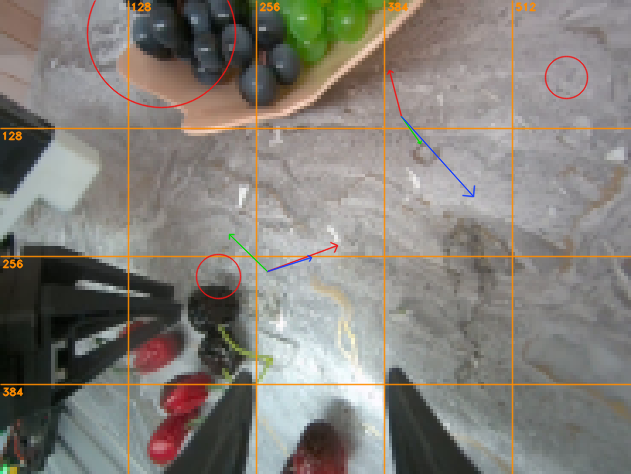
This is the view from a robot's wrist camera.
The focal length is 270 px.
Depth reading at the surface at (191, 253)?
Approximately 223 mm
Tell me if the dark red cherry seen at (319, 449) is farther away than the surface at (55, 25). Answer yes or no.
No
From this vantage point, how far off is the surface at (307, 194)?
Approximately 176 mm
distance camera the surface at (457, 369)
Approximately 128 mm
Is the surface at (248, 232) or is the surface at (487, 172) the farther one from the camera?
The surface at (248, 232)
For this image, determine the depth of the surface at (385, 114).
Approximately 156 mm
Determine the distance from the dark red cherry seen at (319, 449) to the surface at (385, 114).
Approximately 171 mm
